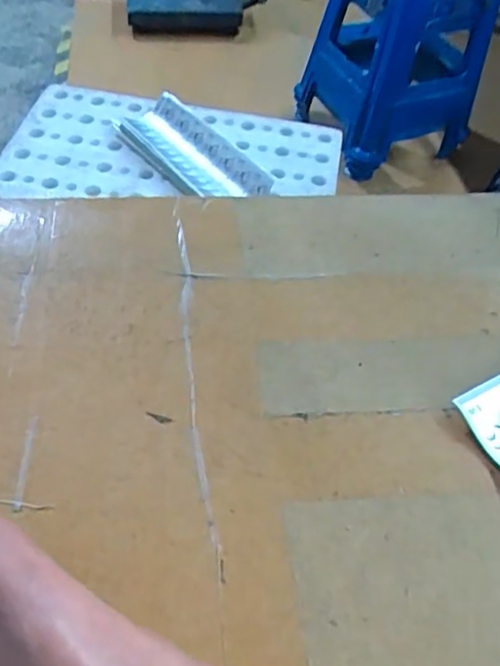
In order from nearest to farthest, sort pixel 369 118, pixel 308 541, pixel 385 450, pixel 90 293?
pixel 308 541
pixel 385 450
pixel 90 293
pixel 369 118

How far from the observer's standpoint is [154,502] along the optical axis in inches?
13.09

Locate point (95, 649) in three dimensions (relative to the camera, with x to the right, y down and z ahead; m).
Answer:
(-0.047, 0.095, 0.190)

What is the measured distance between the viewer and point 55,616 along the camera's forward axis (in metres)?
0.196

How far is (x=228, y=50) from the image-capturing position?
2334 millimetres

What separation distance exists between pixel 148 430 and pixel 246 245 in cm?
16.1

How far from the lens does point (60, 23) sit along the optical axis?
230.5cm

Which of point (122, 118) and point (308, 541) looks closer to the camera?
point (308, 541)

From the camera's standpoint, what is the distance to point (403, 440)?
37.3 cm

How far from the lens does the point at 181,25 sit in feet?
7.139

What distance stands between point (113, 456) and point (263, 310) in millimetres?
140

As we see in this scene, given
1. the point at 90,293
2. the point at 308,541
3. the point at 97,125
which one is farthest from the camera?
the point at 97,125

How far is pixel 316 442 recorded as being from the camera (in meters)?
0.365

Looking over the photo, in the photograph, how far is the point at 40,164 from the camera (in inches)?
41.24

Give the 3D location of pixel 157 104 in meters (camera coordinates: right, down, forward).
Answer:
(-0.172, -0.426, 1.149)

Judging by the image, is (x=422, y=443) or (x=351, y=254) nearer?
(x=422, y=443)

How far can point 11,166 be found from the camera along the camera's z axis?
1041 mm

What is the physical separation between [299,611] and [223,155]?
846mm

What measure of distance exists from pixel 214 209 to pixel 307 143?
2.240 feet

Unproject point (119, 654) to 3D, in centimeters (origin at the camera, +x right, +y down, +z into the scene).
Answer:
(-4.0, 9.7, 19.2)

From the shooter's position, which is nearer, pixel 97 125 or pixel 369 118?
pixel 97 125

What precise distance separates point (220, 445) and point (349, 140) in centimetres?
153.6

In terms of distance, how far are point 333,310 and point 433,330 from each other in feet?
0.221
